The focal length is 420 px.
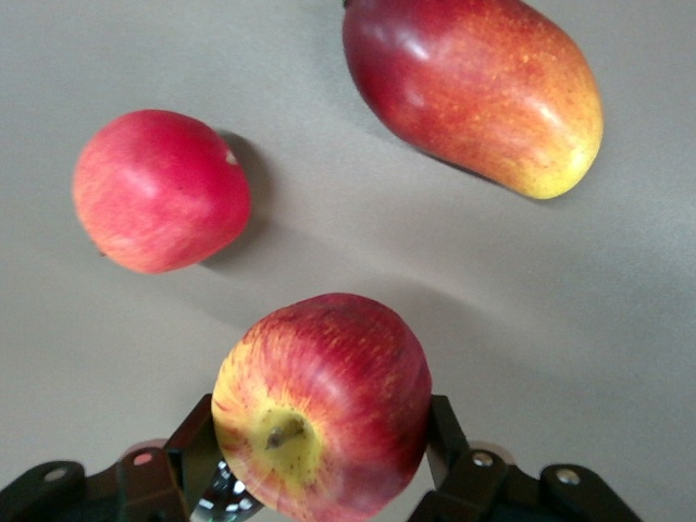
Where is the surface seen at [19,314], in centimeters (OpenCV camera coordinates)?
(-23.5, 3.5, 29.5)

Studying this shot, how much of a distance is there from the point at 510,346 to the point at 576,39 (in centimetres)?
15.1

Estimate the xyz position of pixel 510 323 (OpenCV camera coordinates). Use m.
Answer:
(0.084, 0.031, 0.223)

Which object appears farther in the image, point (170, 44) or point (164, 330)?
point (164, 330)

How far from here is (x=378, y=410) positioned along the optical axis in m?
0.122

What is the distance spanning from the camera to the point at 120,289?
0.894 ft

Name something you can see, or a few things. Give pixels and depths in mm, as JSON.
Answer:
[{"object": "apple", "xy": [321, 419], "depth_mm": 122}, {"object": "plain red fruit", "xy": [161, 189], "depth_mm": 178}, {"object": "mango", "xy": [473, 92], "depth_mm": 155}]

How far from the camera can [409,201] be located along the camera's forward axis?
220mm

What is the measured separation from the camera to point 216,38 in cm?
22.3

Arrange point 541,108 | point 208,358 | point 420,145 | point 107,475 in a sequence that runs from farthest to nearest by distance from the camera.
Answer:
point 208,358, point 420,145, point 541,108, point 107,475

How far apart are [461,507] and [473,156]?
13.2 centimetres

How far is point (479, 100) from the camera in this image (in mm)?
156

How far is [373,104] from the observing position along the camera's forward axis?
180mm

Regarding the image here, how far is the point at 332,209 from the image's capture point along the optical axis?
230 millimetres

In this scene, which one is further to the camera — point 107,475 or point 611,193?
point 611,193

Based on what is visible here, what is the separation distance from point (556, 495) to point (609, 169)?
160 millimetres

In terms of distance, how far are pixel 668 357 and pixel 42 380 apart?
1.302ft

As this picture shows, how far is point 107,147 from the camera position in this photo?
0.180 metres
